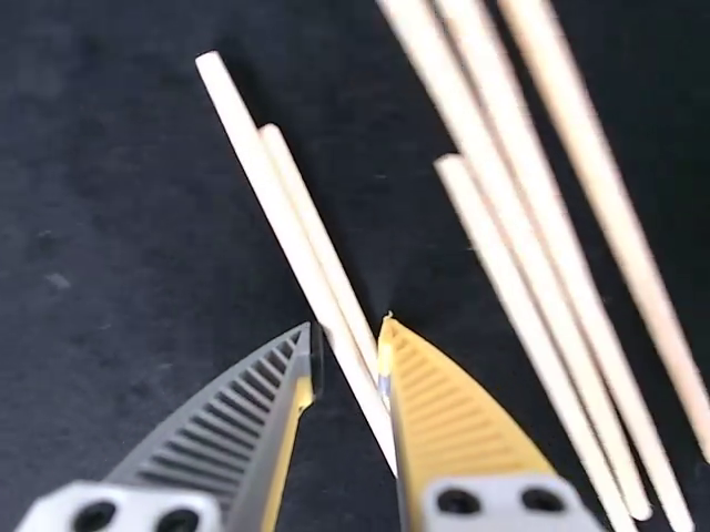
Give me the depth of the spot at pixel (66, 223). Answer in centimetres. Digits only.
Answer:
11.4
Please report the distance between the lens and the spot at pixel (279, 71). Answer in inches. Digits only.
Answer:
4.1
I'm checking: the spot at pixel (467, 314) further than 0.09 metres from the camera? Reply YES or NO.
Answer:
YES
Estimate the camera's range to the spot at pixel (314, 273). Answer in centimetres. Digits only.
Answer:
12.0
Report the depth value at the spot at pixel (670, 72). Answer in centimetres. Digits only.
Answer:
10.4
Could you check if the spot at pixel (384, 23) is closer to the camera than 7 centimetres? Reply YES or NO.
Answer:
NO
